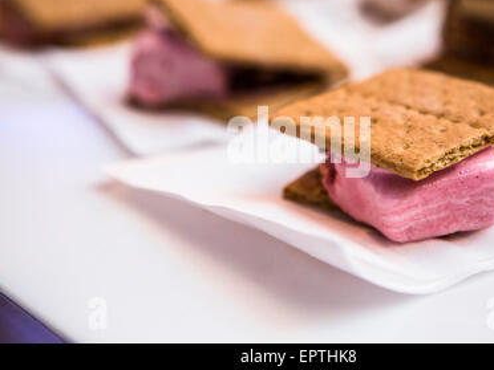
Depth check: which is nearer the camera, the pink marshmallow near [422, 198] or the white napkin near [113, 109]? the pink marshmallow
